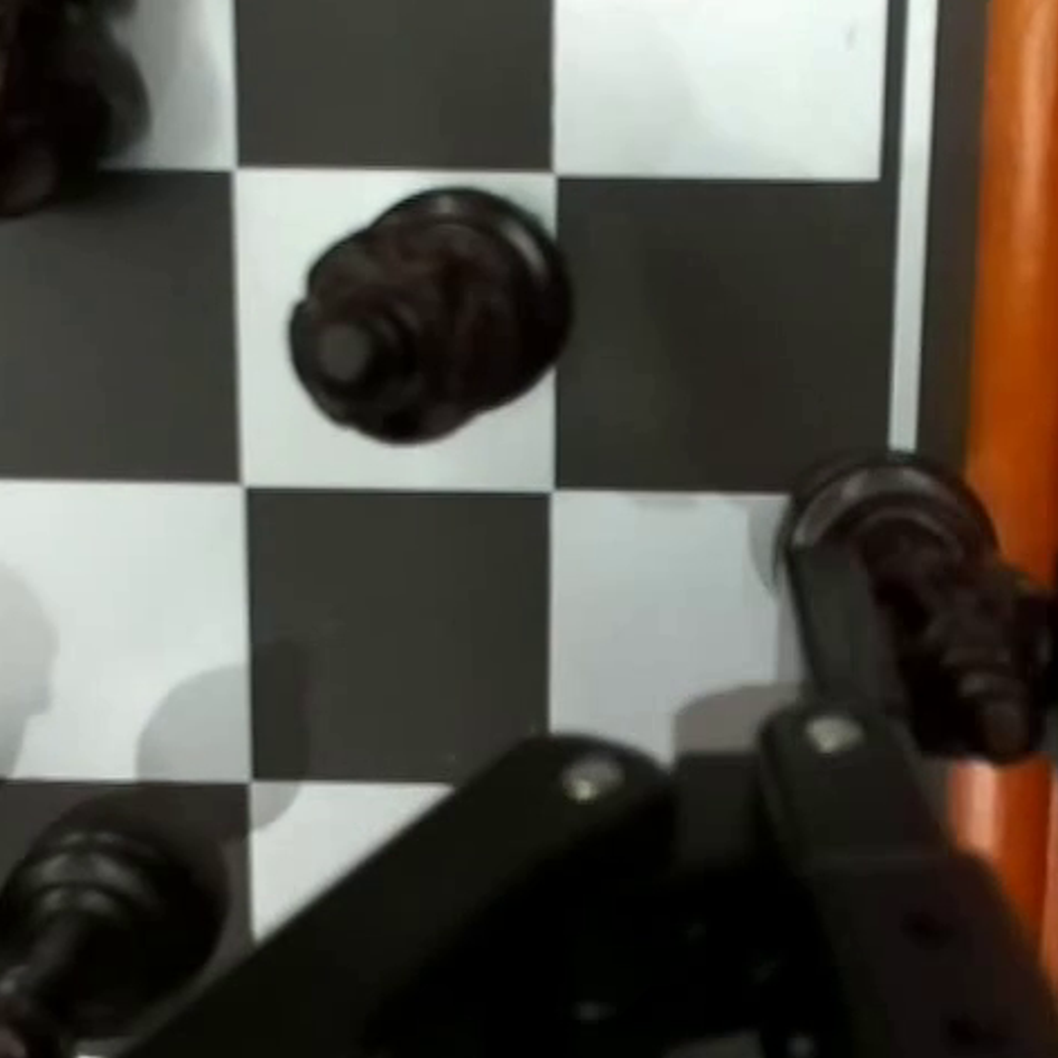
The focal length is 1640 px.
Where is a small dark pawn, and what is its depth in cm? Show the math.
Location: (435, 299)
Opposite edges: (379, 221), (481, 413)
Size in the image = √((481 − 379)² + (413 − 221)²) = 217 px
Actual size ≈ 2.1 cm
Distance = focal length × actual size / size in the image = 1640 × 2.1 / 217 = 15.9 cm
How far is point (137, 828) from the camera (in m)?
0.217
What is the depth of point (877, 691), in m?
0.136
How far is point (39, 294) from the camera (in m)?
0.206
